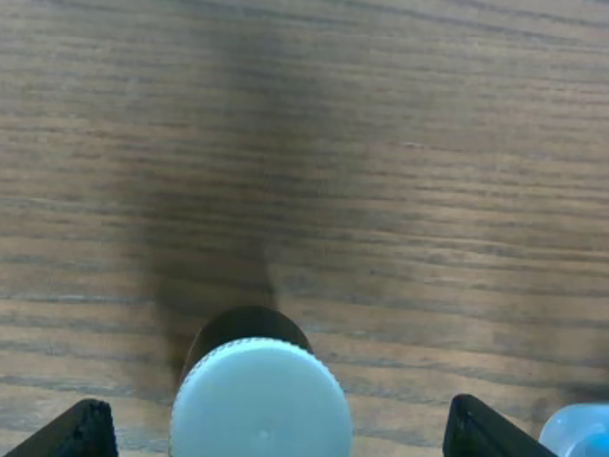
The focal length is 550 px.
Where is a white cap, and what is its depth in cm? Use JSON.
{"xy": [259, 432], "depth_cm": 8.6}
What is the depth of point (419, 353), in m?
0.20
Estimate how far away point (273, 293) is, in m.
0.20
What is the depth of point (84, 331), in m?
0.19
